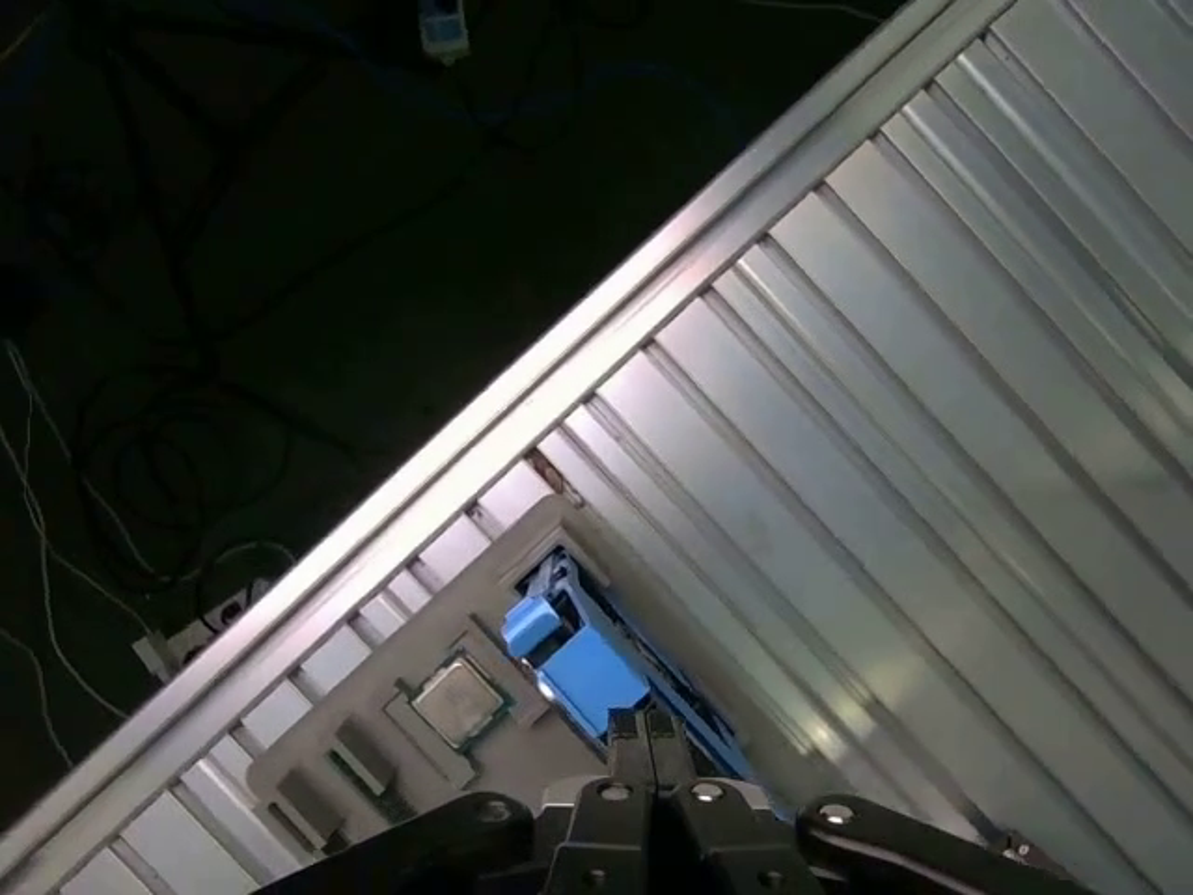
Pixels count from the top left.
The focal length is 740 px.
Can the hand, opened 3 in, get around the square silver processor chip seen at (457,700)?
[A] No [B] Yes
B

